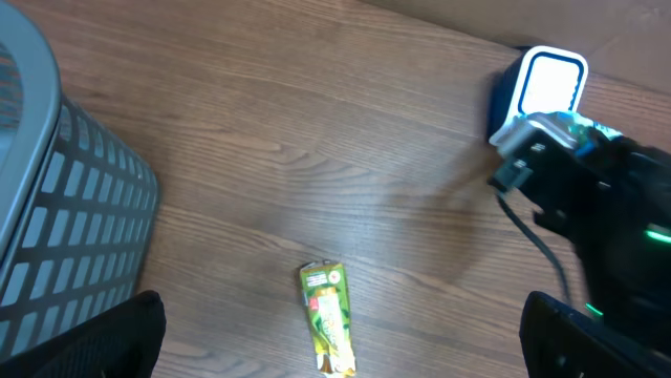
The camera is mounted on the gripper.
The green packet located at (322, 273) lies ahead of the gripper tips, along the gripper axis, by 25.9 cm.
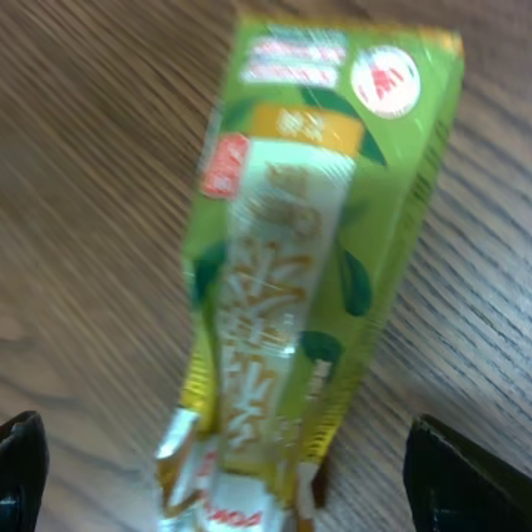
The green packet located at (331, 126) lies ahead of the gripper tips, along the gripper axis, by 3.6 cm.
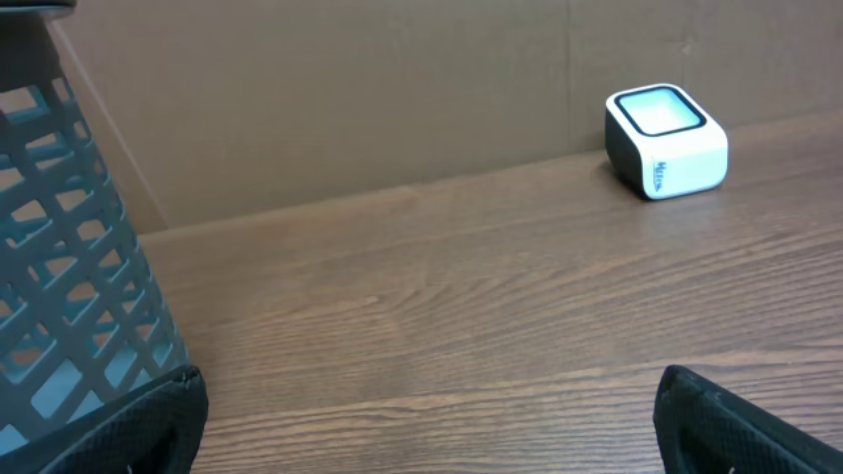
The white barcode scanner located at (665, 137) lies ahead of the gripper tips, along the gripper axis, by 36.7 cm.
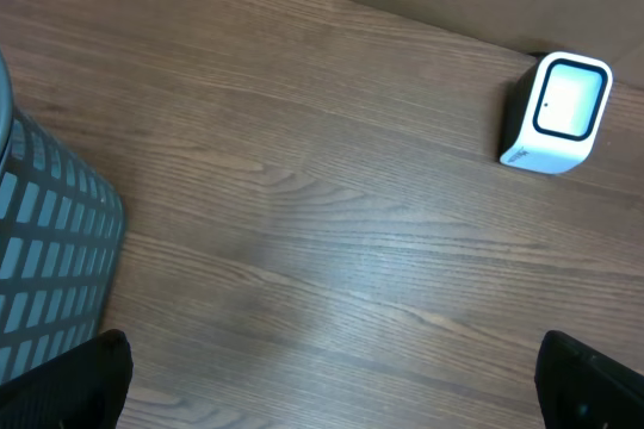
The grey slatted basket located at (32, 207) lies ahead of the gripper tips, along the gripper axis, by 15.4 cm.
